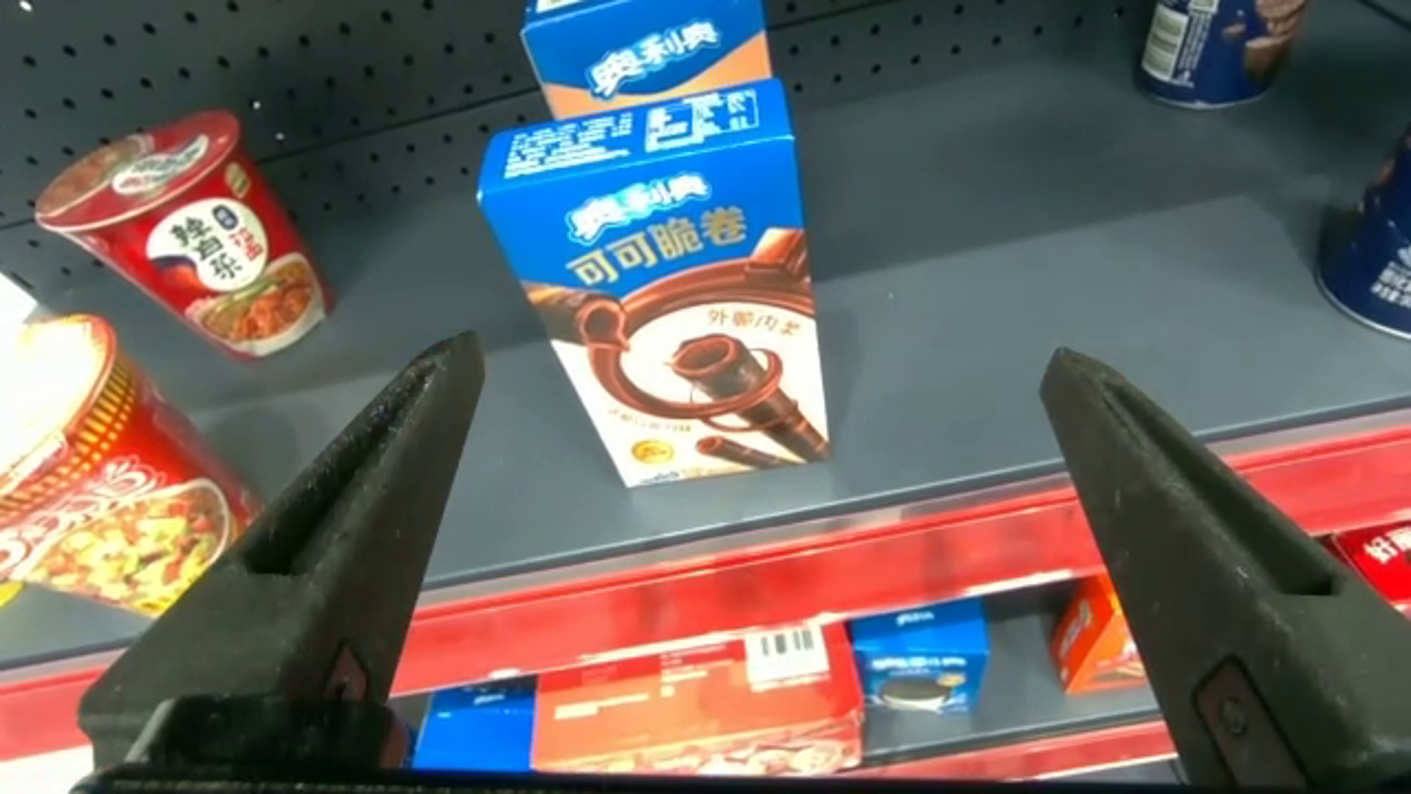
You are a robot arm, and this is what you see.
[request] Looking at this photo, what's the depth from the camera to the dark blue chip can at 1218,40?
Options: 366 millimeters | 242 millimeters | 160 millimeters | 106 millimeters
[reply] 366 millimeters
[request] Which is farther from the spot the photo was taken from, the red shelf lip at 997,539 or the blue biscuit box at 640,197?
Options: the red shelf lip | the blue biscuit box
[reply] the red shelf lip
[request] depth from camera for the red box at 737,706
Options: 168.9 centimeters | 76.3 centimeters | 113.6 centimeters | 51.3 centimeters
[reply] 51.3 centimeters
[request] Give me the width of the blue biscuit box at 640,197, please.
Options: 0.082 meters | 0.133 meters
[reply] 0.082 meters
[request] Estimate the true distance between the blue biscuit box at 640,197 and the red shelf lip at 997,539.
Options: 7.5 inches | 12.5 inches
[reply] 7.5 inches
